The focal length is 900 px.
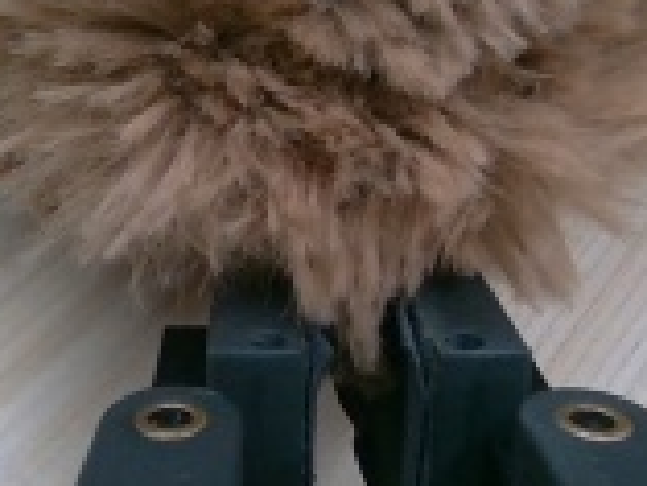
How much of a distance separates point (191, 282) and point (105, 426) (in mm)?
28

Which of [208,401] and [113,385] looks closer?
[208,401]

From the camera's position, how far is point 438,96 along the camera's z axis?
0.083 m

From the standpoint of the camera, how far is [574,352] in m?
0.149

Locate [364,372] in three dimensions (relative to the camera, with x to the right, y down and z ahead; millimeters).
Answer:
(4, 13, 90)

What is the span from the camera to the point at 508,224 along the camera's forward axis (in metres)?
0.093

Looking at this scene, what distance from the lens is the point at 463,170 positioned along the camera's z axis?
0.283 feet

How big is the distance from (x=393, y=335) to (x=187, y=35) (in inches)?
1.37

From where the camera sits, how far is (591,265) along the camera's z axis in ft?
0.534

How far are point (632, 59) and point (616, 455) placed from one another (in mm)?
42

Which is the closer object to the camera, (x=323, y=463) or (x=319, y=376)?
(x=319, y=376)

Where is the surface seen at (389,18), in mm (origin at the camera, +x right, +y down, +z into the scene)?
(6, -20, 79)

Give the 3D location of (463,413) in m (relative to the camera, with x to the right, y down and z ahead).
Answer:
(0.012, 0.015, 0.079)

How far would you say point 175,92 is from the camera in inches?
3.25

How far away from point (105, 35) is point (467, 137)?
0.035 metres

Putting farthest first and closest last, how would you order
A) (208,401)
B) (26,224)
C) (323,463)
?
(26,224) > (323,463) > (208,401)

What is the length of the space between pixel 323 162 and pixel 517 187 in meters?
0.021

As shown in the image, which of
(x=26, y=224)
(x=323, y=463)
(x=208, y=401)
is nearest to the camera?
(x=208, y=401)

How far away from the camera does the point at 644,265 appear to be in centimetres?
16.4

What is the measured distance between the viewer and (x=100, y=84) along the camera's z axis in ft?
0.269

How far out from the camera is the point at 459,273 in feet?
0.307

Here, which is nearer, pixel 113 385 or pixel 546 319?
pixel 113 385

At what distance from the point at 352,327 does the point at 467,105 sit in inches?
0.95
